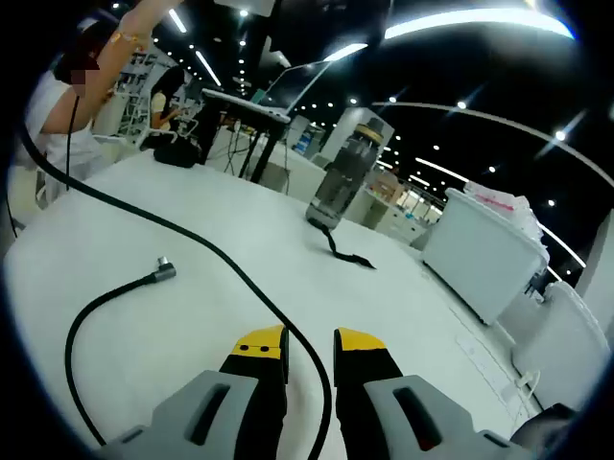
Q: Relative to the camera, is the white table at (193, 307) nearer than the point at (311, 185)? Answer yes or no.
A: Yes
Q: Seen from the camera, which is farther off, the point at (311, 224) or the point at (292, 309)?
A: The point at (311, 224)
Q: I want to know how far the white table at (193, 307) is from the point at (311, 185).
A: 2.140 m
